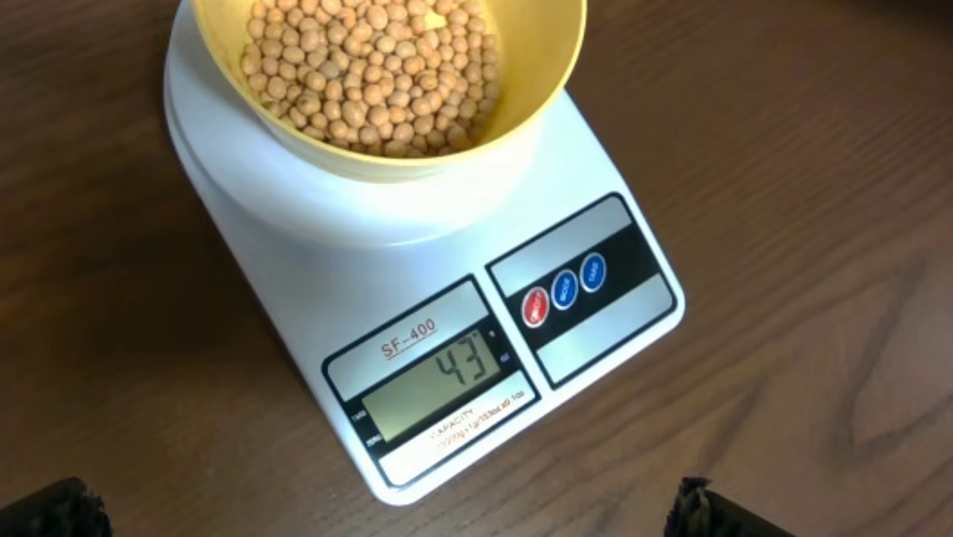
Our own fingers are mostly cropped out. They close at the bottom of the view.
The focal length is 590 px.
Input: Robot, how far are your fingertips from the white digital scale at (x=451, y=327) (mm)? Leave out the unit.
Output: 131
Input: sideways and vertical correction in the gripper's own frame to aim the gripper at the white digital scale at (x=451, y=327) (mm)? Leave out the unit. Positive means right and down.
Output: +23, +29
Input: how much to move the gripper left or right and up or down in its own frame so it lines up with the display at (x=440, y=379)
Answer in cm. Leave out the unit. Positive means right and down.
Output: +1.9, +4.6
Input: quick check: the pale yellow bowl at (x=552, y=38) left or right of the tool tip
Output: right
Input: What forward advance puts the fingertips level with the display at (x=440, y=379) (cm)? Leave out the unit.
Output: 11.6
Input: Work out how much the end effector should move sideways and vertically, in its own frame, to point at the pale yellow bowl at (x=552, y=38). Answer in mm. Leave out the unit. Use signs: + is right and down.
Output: +53, -70
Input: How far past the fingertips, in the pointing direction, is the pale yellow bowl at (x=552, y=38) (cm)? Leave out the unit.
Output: 13.8
